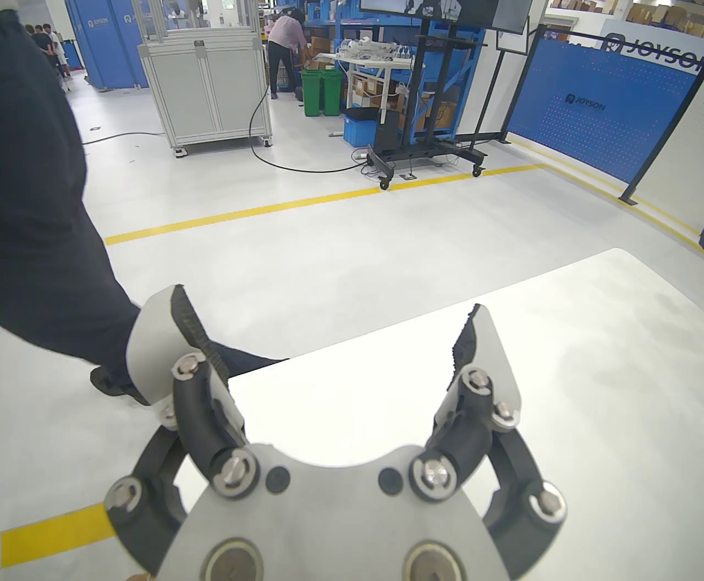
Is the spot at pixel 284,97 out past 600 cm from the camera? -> No
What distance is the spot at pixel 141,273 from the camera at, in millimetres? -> Around 1331 mm.
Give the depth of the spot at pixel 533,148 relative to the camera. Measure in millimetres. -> Approximately 2929 mm.
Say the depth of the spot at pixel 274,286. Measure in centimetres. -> It's 131.7 cm away.
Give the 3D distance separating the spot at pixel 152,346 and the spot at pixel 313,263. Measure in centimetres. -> About 138.2 cm.
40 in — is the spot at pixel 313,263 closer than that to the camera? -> No
